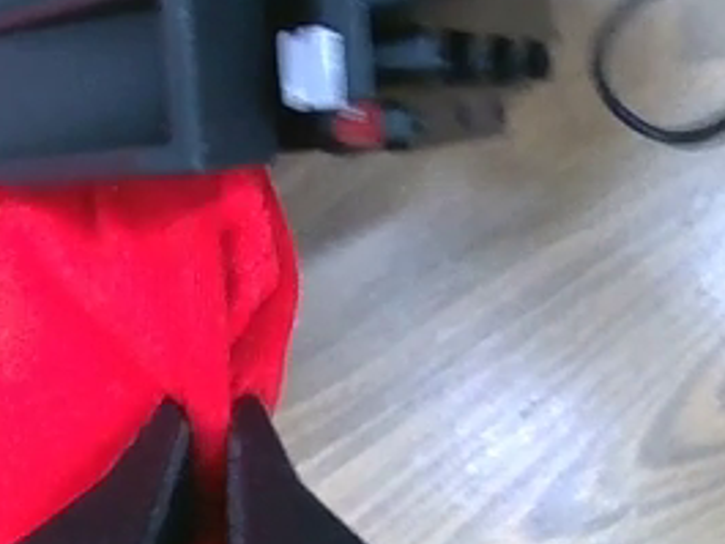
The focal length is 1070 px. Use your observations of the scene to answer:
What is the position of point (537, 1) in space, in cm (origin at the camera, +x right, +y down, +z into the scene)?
(2.7, -4.2, 17.2)

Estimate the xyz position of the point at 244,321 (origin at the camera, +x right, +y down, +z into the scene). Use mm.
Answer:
(-18, 8, 165)

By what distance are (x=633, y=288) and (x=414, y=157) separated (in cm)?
5.6

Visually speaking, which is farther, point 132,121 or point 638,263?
point 638,263

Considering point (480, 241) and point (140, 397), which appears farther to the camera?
point (480, 241)

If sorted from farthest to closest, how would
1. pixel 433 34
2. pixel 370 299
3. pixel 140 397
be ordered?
pixel 370 299 → pixel 140 397 → pixel 433 34

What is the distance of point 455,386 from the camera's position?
0.763ft

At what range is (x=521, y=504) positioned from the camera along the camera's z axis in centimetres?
23.5

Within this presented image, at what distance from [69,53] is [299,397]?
0.102m

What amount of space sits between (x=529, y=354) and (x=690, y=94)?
0.217ft

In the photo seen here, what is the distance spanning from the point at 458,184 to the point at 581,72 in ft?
0.118

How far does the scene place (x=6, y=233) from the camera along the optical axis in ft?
0.636

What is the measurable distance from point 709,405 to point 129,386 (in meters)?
0.128

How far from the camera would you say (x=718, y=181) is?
0.789ft

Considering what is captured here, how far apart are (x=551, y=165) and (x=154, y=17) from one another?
11.7 centimetres

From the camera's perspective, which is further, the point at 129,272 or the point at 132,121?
the point at 129,272

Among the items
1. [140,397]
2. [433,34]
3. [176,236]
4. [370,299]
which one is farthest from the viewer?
[370,299]

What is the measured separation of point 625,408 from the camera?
0.782 feet

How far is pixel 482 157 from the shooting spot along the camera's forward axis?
9.15 inches

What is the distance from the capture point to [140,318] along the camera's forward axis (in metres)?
0.173

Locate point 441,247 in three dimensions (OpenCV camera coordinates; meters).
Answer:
(0.016, -0.005, 0.232)

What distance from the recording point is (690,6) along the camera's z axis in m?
0.239

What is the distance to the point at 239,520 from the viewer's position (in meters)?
0.097
